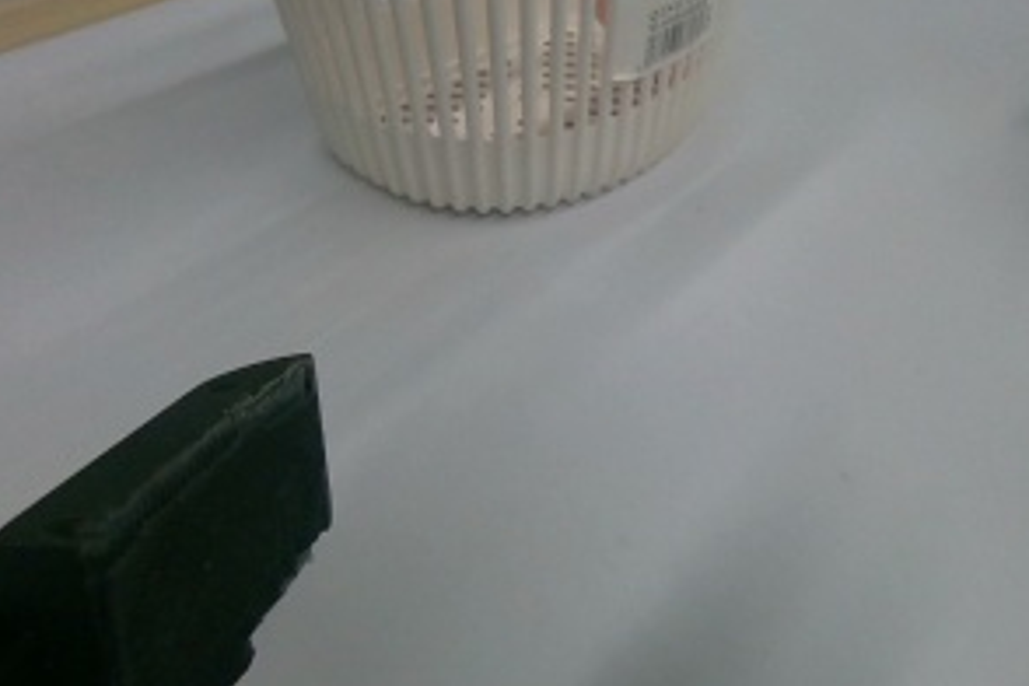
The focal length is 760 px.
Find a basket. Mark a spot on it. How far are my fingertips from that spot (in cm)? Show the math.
Where the fingertips would meet: at (691, 383), depth ≈ 11.4 cm
Basket: at (505, 36), depth ≈ 19.4 cm
Ahead = object depth − fingertip depth = 19.4 − 11.4 = 8.0 cm
Right of the fingertips ≈ -4.1 cm
Down from the fingertips ≈ -8.3 cm
Distance = √(ahead² + right² + down²) = √(8.0² + (-4.1)² + (-8.3)²) = 12.2 cm
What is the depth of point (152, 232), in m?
0.231
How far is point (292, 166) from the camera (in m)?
0.255
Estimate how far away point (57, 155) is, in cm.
25.1
